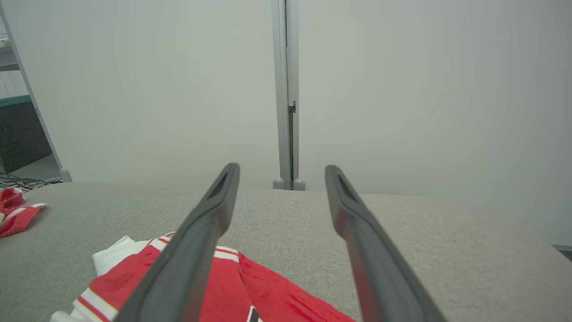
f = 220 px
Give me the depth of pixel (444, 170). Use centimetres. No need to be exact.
Around 63 cm.
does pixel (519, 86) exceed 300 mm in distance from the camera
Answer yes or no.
yes
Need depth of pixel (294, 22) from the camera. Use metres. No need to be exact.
The depth is 0.57 m.
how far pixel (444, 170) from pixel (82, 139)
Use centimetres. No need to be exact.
~128 cm
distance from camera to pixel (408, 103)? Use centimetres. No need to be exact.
About 59 cm.
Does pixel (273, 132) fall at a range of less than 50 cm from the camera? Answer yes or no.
no
